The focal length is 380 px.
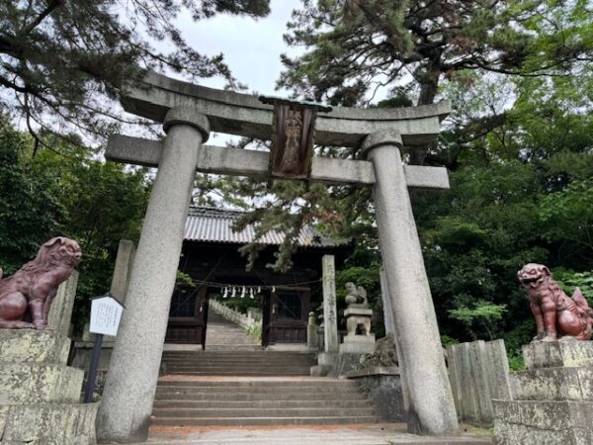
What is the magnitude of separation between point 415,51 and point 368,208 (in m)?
5.28

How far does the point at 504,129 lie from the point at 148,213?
14.1 m

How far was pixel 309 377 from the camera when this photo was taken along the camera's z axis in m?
11.4

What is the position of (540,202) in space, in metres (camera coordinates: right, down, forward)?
(6.68, -0.56, 10.50)

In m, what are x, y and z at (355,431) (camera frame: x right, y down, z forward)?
(0.92, 3.28, 6.01)

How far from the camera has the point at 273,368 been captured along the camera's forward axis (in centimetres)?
1284

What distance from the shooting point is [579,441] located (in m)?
3.12

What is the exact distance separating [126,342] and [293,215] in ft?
20.6

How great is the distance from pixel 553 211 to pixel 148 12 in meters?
9.81

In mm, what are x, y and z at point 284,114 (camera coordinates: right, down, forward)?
(-194, -1701, 6020)

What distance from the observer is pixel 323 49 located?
10031 millimetres

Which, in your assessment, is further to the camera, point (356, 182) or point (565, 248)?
point (565, 248)

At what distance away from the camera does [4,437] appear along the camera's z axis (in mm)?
2891

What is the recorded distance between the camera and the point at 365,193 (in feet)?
41.5

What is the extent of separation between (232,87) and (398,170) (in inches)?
121

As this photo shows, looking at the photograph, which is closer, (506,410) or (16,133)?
(506,410)

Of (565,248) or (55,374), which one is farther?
(565,248)

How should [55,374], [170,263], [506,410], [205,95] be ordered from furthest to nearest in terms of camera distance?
[205,95]
[170,263]
[506,410]
[55,374]

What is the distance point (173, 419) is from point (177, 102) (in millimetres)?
5447

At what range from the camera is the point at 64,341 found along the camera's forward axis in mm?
3477

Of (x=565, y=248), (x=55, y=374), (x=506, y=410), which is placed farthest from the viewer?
(x=565, y=248)

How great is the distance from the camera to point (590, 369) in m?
3.36

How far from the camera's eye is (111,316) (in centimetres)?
434
